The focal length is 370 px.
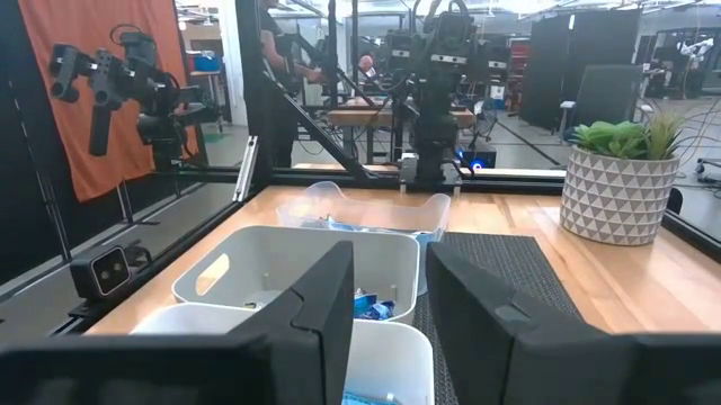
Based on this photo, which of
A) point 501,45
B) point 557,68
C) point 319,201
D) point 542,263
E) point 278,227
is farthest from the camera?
point 557,68

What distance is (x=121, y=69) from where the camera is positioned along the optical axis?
2.166ft

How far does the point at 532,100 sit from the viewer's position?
451.8 centimetres

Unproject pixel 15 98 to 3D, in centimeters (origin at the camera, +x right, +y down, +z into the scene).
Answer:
(-190.9, -56.3, 199.0)

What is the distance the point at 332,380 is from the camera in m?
0.072

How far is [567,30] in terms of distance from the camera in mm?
4039

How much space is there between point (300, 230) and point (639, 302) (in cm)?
36.8

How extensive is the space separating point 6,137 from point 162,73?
1916 mm

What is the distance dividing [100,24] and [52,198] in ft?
3.906

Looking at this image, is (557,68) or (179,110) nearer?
(179,110)

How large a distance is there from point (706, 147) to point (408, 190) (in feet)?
14.947

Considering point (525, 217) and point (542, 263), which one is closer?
point (542, 263)

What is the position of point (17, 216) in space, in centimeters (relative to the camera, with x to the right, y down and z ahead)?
(-192.5, 9.2, 201.9)

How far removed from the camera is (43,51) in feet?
6.798

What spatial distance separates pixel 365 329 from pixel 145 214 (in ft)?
10.203

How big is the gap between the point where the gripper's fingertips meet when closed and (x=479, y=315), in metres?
0.040

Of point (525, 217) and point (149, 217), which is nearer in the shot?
point (525, 217)

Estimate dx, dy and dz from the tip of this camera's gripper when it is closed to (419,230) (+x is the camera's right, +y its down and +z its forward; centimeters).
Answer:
(8.2, 2.8, 46.2)

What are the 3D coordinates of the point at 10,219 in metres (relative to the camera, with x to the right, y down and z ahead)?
(-1.931, 0.109, 1.987)

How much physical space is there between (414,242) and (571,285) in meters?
0.209

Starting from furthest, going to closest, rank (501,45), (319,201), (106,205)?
1. (106,205)
2. (319,201)
3. (501,45)

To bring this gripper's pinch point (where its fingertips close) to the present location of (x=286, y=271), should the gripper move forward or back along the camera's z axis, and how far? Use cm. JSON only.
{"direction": "forward", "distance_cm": 29.1}

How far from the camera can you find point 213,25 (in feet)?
13.486

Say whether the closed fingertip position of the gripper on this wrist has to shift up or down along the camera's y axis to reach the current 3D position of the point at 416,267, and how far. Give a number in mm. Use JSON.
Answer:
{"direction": "down", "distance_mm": 42}

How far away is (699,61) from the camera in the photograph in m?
3.760

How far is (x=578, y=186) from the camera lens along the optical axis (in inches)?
20.54

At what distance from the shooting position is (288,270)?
0.399 metres
